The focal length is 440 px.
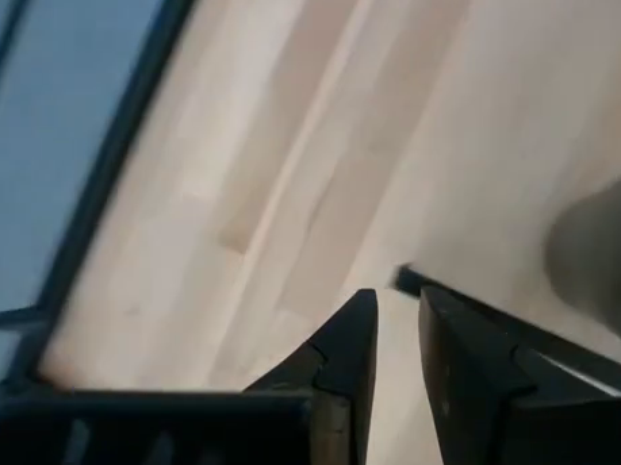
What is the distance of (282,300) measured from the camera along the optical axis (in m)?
0.389

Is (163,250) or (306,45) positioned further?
(163,250)

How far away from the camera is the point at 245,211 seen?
0.403m

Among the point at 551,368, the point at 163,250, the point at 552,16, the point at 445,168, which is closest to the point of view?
the point at 551,368

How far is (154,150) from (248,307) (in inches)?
6.82

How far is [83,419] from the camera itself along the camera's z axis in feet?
0.120

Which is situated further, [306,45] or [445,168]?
[306,45]

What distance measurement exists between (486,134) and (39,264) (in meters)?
0.431

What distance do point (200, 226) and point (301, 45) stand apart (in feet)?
0.614

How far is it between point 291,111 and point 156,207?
15.6 centimetres

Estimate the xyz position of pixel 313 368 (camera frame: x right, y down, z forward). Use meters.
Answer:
(0.001, 0.020, 0.065)

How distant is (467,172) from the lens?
21.1 centimetres

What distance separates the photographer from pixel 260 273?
396 mm

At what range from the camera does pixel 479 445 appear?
0.066 m

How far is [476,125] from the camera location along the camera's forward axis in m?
0.211

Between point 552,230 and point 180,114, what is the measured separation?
0.345 meters

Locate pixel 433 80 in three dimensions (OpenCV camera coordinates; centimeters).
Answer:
(10.5, -12.9, 36.1)

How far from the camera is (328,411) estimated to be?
0.039 meters

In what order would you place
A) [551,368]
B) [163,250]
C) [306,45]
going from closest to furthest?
1. [551,368]
2. [306,45]
3. [163,250]

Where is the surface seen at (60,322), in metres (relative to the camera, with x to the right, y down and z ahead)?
(-0.239, 0.087, 0.448)

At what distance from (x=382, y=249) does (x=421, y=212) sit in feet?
0.148

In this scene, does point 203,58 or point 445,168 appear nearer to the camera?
point 445,168

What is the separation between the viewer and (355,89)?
38.0 cm
